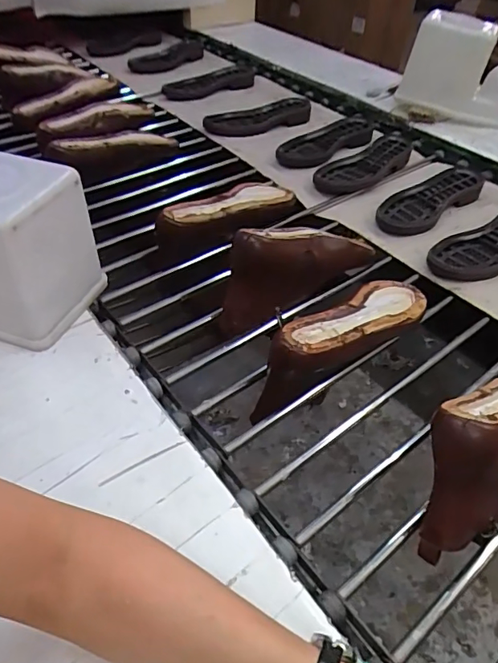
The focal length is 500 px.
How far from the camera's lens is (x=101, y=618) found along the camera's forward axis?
294 millimetres

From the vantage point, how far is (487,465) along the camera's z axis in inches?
18.00

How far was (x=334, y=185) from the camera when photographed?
3.137 ft

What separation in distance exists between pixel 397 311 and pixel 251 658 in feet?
1.426

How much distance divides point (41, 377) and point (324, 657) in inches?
15.02

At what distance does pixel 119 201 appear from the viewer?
2.841ft

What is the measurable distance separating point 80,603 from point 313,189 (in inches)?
32.21

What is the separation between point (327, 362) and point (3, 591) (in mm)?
367

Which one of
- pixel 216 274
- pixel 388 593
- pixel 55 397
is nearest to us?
pixel 55 397

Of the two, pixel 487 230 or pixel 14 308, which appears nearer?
pixel 14 308

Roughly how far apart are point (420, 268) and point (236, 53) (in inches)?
41.78

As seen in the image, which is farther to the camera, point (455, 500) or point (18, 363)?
point (18, 363)

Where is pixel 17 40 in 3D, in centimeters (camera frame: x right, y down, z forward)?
(-61.3, -77.0, 131.9)

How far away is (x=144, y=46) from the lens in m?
1.596

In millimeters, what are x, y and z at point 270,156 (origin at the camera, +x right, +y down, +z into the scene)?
(44, -363, 1032)

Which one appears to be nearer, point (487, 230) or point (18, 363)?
point (18, 363)

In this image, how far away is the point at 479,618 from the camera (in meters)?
0.564

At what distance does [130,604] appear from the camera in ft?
0.954

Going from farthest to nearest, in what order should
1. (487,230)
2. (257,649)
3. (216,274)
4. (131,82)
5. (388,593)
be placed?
(131,82) > (487,230) > (216,274) > (388,593) > (257,649)

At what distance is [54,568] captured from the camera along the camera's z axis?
0.291 m

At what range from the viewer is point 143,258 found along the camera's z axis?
76.2cm

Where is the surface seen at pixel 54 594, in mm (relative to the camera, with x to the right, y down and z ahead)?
(-114, 154, 291)

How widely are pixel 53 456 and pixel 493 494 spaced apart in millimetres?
408
